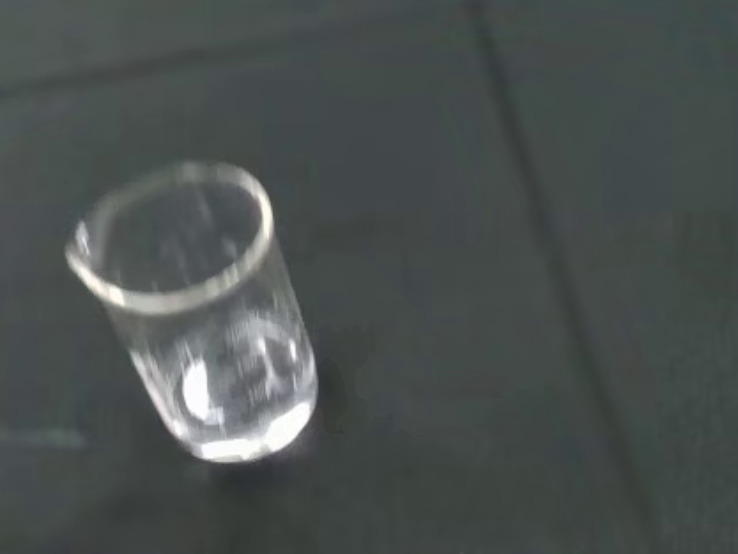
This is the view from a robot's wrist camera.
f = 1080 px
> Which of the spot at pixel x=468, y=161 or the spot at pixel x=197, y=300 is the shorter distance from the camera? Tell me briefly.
The spot at pixel x=197, y=300, by the look of it.
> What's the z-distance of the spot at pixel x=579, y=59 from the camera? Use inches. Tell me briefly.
Close to 21.9 in.
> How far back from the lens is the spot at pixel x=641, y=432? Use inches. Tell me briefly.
About 15.6 in.
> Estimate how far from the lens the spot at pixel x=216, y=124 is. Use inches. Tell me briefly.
22.3 in, roughly.
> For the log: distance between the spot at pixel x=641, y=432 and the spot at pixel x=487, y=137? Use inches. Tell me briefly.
~7.2 in
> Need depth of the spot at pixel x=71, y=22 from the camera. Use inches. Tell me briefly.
Looks like 26.1 in.
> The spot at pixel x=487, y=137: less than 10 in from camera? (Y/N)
N
